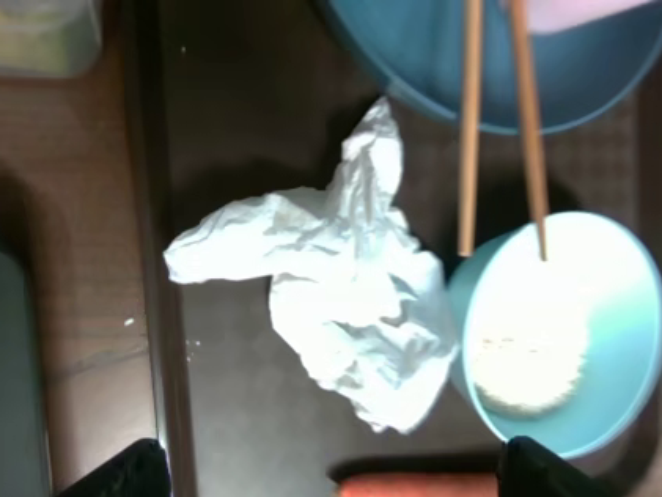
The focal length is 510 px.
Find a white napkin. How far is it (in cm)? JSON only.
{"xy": [359, 301], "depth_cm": 22.6}
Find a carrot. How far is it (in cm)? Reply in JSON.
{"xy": [436, 496], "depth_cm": 26.0}
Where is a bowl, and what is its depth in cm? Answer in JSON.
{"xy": [610, 274], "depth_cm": 26.7}
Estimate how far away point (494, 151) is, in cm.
27.6
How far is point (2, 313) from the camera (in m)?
0.21
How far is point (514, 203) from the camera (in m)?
0.28
